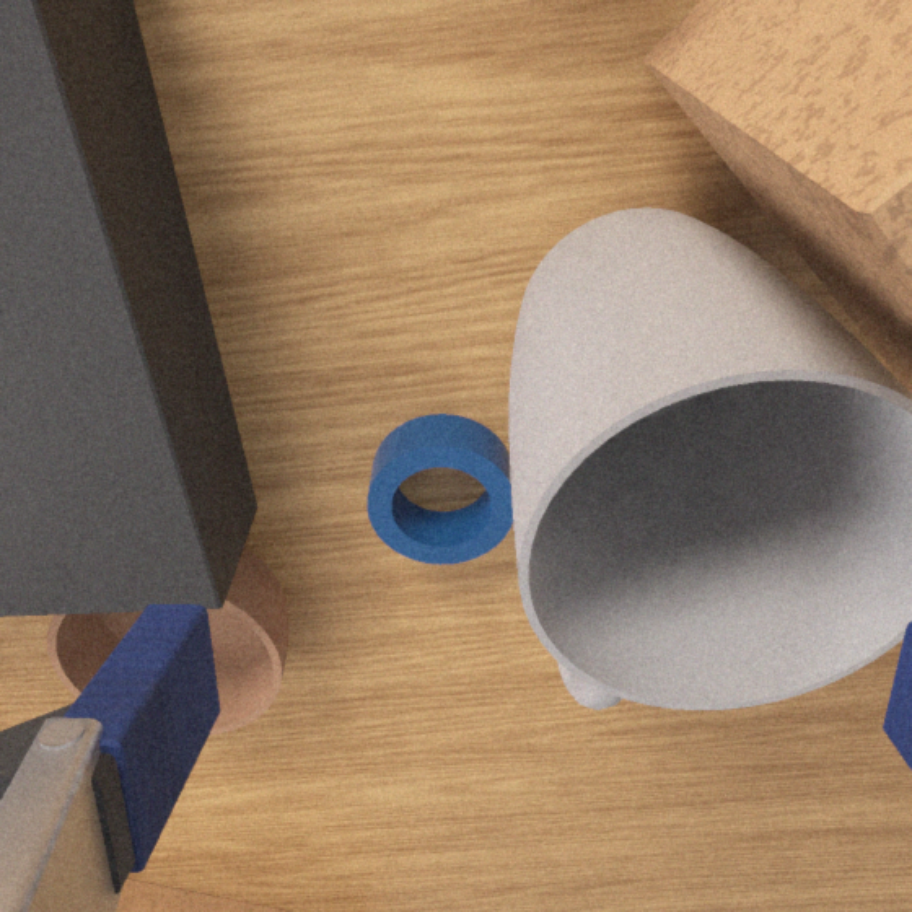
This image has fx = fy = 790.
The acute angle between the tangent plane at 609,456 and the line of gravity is 7°.
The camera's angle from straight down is 34°.
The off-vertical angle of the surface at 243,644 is 90°.
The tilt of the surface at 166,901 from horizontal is 90°.
